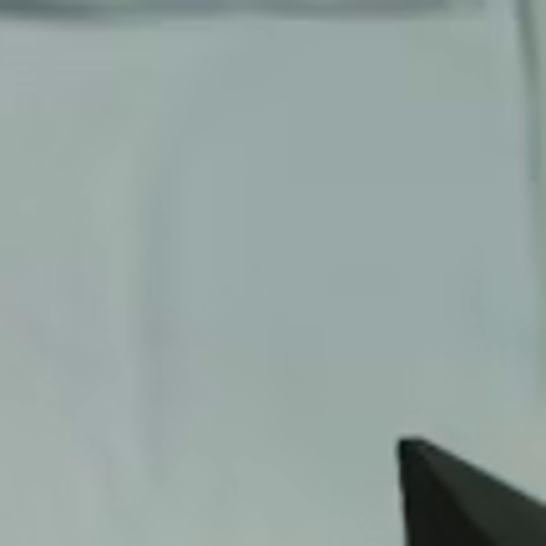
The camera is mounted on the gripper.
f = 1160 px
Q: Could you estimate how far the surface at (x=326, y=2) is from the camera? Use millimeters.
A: It's about 318 mm away.
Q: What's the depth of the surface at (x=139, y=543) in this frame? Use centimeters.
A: It's 41.7 cm away.
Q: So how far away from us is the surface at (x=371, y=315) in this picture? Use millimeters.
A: Roughly 341 mm.
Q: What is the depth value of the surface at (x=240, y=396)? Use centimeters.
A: Approximately 37.4 cm.
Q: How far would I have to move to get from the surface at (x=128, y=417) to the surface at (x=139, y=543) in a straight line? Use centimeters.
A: 5.0 cm or so.
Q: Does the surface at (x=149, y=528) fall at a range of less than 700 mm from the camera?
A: yes
